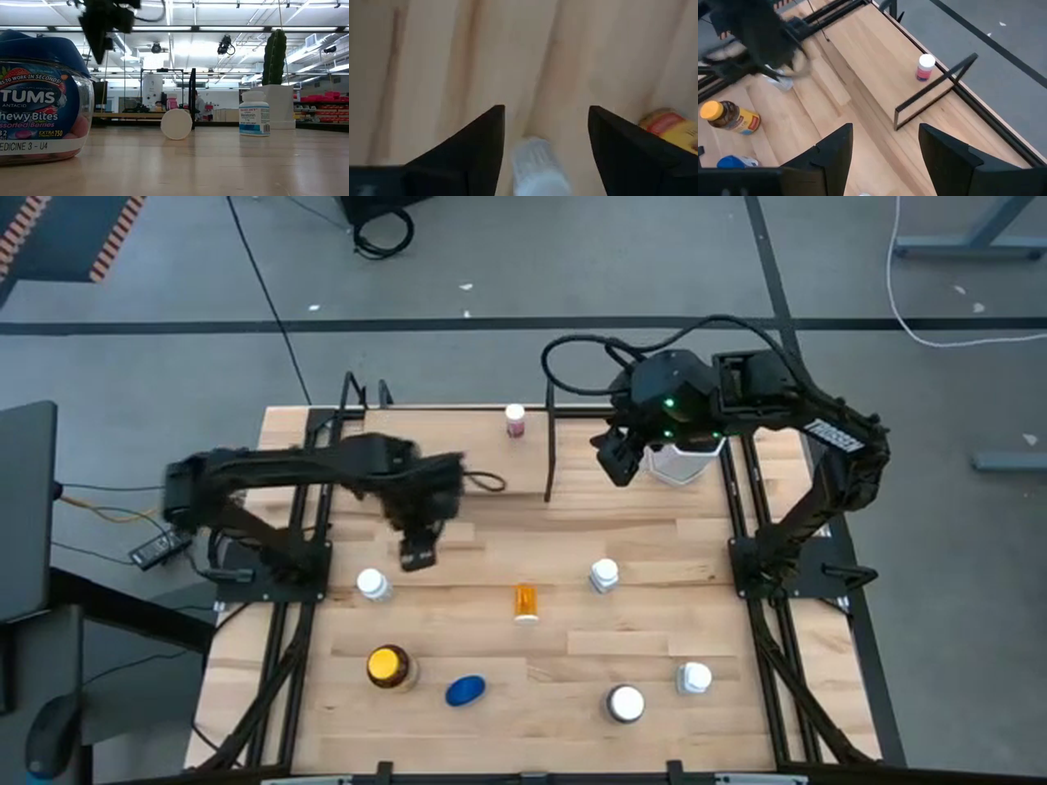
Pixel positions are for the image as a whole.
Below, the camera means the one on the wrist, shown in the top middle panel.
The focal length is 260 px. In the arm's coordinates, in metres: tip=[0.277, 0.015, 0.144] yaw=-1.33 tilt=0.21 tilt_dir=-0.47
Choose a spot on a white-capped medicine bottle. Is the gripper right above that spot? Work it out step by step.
White-capped medicine bottle: at (538, 183)
Where the gripper would land: (516, 64)
Offset right in the picture ≈ 0.011 m
Offset up in the picture ≈ -0.091 m
Picture right, in the arm's axes = (cos(yaw), sin(yaw)) = (cos(-1.33), sin(-1.33)) = (0.238, -0.971)
Picture up, in the arm's axes = (-sin(yaw), cos(yaw)) = (0.971, 0.238)
Move = offset right × picture right + offset up × picture up = 0.011 × (0.238, -0.971) + (-0.091) × (0.971, 0.238) = (-0.086, -0.032) m
Goal = tip + move = (0.277, 0.015) + (-0.086, -0.032) = (0.191, -0.017) m
Distance to move = √((-0.086)² + (-0.032)²) = 0.092 m
Lined up (within 0.02 m)? 0.092 ≥ 0.02, so no
